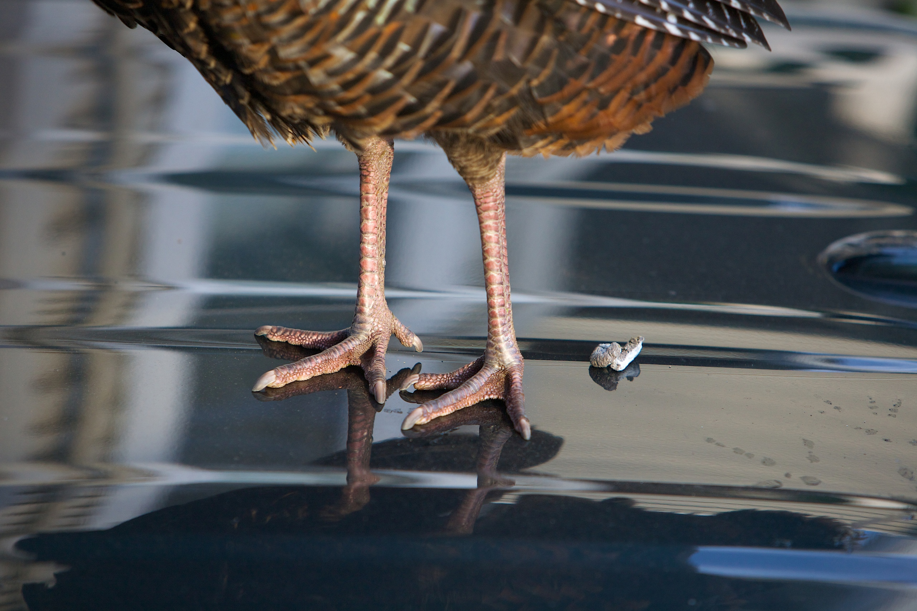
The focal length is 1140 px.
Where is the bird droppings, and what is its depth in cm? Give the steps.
Pixel: (616, 354)
Edge pixels: (590, 362), (642, 346)
Apparent size = sqrt((642 - 590)^2 + (362 - 346)^2) = 54 px
Actual size: about 3.3 cm
Distance = focal length * actual size / apparent size = 1140 * 3.3 / 54 = 69.7 cm
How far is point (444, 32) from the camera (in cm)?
57.9
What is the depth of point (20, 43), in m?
0.95
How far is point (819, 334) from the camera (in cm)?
73.7
